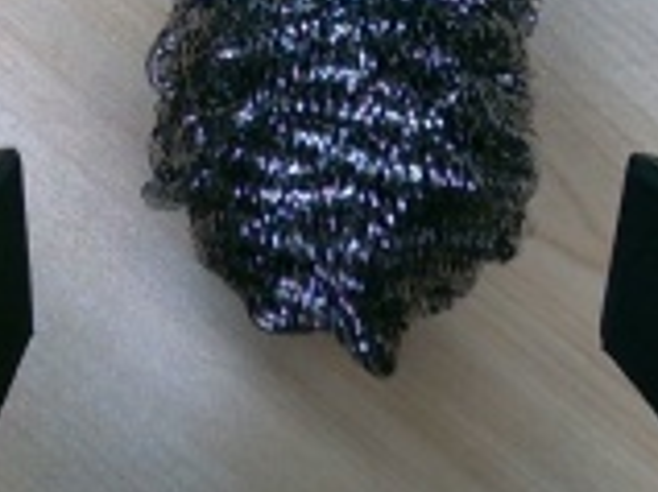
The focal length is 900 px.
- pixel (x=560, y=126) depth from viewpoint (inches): 5.9
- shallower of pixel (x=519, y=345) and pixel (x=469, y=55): pixel (x=469, y=55)
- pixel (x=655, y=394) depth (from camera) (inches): 3.8
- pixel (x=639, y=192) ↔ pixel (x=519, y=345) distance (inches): 2.4
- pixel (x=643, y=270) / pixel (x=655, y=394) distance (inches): 0.5
